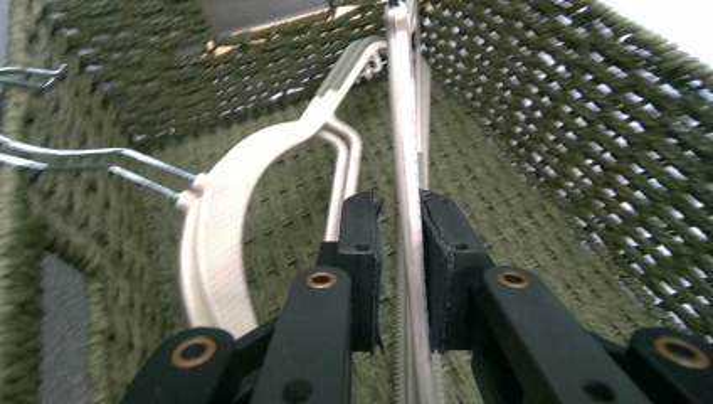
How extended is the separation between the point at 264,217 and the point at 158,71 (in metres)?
0.119

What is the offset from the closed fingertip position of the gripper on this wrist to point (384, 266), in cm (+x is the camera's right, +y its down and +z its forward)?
(0.7, 3.4, 11.1)

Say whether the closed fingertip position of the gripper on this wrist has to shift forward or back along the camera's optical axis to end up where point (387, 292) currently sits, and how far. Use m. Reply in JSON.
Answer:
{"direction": "forward", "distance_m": 0.102}

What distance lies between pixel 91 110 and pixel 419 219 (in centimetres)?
21.1

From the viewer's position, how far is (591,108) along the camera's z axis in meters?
0.192

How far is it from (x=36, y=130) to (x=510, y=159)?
0.880 ft

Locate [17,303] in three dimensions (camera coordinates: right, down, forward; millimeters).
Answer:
(-91, 28, 98)

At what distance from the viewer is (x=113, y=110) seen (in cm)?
24.2

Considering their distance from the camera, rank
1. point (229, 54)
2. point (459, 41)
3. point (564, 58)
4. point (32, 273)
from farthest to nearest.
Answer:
point (459, 41) > point (229, 54) > point (564, 58) > point (32, 273)

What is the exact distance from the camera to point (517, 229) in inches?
9.21

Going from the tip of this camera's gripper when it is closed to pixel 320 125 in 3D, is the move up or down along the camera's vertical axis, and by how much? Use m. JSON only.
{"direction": "up", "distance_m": 0.049}

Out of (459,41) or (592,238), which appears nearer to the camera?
(592,238)

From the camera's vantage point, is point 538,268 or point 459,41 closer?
point 538,268

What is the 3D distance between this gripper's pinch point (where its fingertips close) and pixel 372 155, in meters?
0.161

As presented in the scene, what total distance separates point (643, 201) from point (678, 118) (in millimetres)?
46

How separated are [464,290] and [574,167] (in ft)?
0.593

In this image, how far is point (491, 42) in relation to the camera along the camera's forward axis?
0.241 meters

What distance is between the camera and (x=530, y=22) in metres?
0.208

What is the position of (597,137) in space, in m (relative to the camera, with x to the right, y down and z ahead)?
(0.131, -0.034, 0.195)

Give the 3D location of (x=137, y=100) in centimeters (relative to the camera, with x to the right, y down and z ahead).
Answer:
(-14.8, -6.8, 24.5)

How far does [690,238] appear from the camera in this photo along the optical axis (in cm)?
17.1

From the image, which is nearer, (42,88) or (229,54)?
(42,88)

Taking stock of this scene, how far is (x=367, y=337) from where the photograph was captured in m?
0.078

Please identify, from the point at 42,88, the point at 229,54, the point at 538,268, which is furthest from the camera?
the point at 229,54

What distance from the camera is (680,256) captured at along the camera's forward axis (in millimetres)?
179

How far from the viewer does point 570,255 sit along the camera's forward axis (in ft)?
0.732

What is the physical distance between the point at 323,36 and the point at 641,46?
195 millimetres
